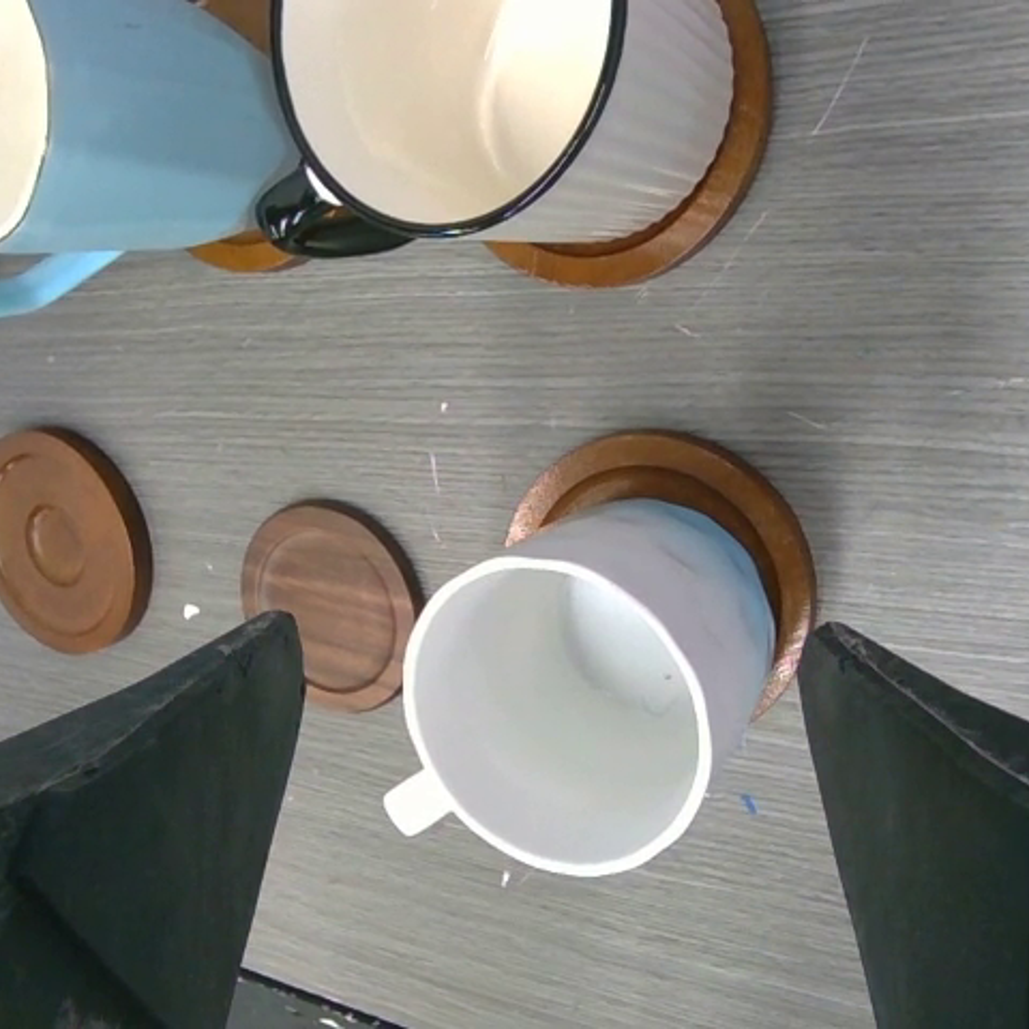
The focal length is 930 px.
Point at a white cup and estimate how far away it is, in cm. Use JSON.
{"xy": [588, 659], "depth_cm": 32.7}
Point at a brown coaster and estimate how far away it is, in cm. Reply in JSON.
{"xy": [58, 519], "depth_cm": 43.4}
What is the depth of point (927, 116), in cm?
25.6
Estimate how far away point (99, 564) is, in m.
0.43
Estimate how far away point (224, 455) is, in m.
0.39
